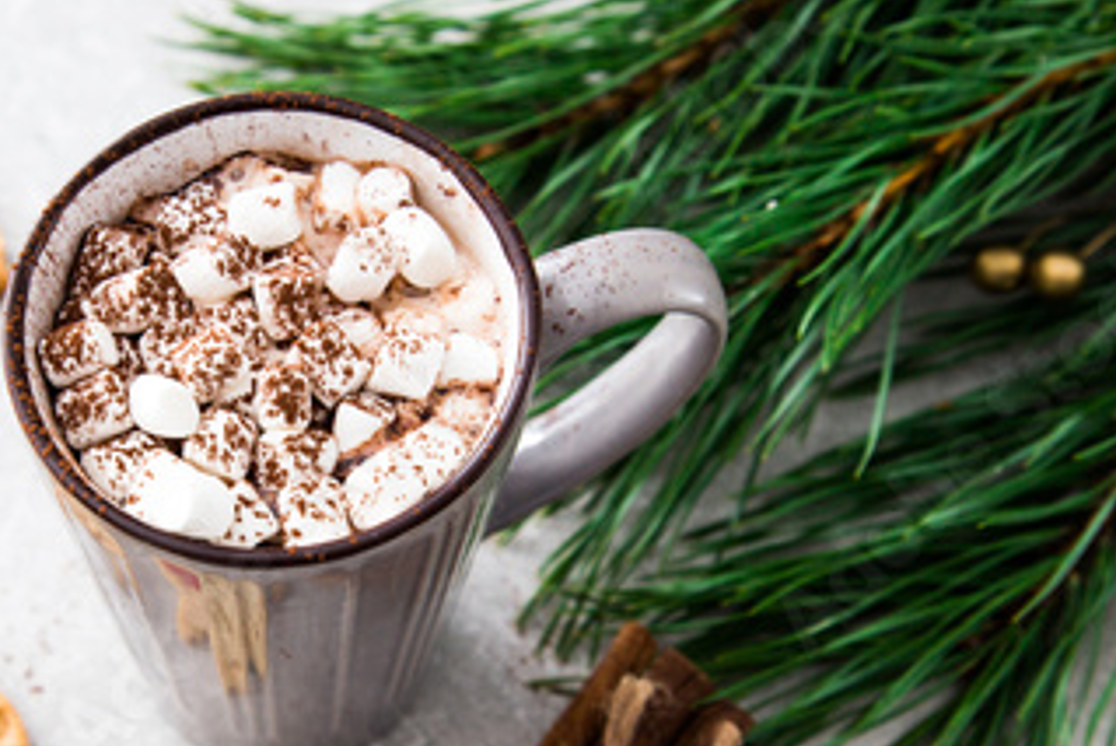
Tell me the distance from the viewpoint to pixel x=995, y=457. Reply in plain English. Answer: I'd say 423 mm.
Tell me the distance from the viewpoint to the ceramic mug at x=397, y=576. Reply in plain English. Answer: I'd say 341 mm.
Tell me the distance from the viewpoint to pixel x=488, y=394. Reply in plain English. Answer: I'd say 335 mm.
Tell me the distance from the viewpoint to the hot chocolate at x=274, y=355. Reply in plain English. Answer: I'd say 340 mm.
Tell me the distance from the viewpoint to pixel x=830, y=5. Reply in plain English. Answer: I'd say 415 mm.
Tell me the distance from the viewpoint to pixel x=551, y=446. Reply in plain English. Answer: I'd say 366 mm.
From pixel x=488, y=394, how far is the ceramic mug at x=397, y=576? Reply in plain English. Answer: ~34 mm
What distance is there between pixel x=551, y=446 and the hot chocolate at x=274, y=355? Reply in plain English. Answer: Roughly 58 mm in a straight line.
